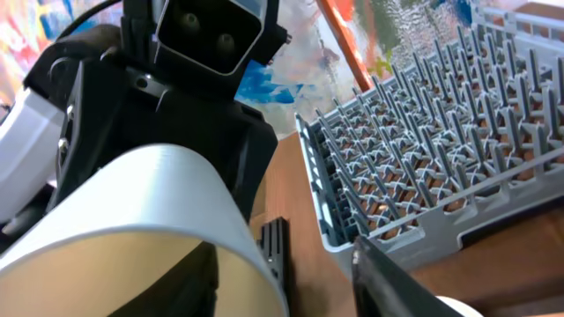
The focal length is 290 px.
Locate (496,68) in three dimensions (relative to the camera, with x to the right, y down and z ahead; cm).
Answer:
(38.2, -15.6, 49.7)

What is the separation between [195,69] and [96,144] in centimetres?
6.8

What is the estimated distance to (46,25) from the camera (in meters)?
0.758

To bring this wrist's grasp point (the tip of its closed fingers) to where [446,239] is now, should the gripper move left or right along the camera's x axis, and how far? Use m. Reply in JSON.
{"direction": "right", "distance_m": 0.230}

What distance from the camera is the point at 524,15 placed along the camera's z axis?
0.522 metres

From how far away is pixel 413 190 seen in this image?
503mm

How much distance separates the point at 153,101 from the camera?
6.27 inches

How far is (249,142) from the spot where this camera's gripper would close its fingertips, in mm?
83

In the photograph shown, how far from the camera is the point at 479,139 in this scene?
46.5cm

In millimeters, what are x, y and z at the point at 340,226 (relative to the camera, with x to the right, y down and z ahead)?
(111, 126, 518)

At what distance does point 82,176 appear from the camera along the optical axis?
0.364 feet

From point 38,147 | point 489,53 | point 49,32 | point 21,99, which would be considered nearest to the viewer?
point 21,99

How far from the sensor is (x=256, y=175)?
0.505 feet

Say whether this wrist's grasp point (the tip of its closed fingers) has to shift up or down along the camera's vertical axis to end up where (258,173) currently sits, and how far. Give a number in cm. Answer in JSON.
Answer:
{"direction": "up", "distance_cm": 2.6}

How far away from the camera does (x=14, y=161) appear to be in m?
0.253

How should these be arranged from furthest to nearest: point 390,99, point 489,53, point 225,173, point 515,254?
point 390,99, point 489,53, point 515,254, point 225,173

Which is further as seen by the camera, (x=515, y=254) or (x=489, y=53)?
(x=489, y=53)

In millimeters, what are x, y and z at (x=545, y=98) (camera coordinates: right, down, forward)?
(423, -94, 451)

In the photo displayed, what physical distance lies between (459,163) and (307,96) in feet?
1.616

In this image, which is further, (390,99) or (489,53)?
(390,99)

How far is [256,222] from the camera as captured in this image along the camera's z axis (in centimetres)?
71.3

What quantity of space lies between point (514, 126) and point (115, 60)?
1.798 feet

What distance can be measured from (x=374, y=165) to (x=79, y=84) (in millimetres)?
541

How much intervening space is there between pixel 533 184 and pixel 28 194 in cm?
56.6

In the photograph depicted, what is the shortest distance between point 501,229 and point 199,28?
1.497 ft

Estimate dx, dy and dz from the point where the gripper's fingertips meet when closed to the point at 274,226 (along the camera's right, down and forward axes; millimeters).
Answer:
(-11, 119, 540)

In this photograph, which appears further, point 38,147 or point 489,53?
point 489,53
